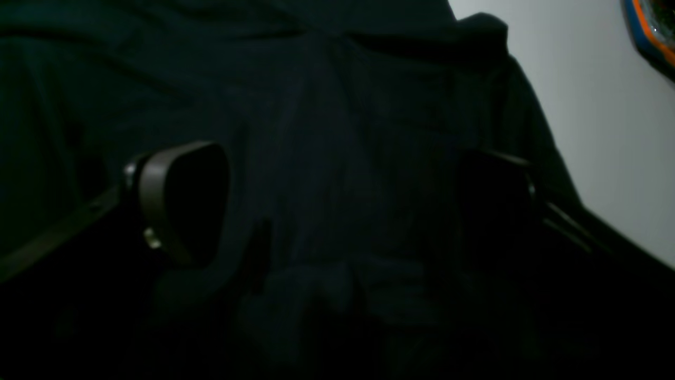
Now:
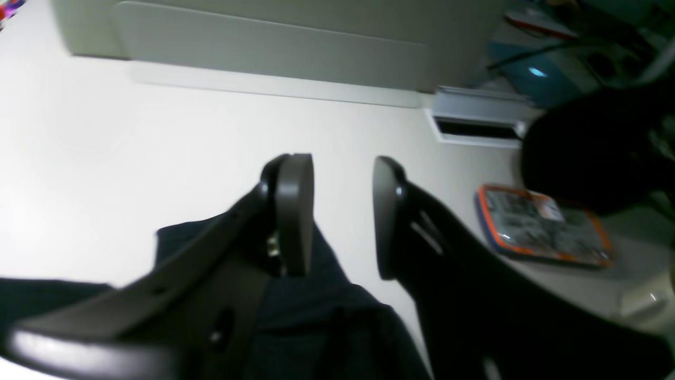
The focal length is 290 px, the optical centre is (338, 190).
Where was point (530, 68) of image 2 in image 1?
out of view
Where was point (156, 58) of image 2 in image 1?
out of view
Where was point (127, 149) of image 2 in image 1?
out of view
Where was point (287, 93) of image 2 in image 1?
out of view
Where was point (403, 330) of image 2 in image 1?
[534, 96]
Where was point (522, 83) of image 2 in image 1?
out of view
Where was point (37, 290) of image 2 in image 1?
out of view
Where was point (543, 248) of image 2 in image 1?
out of view
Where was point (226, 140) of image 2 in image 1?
out of view
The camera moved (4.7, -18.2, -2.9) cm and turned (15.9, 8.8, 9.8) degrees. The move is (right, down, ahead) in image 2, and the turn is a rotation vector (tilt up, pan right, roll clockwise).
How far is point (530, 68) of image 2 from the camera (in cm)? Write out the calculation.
Match in image 1: out of view, so can't triangulate
Depth ≈ 75.3 cm
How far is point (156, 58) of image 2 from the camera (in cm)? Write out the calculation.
Match in image 1: out of view, so can't triangulate
Depth ≈ 44.6 cm
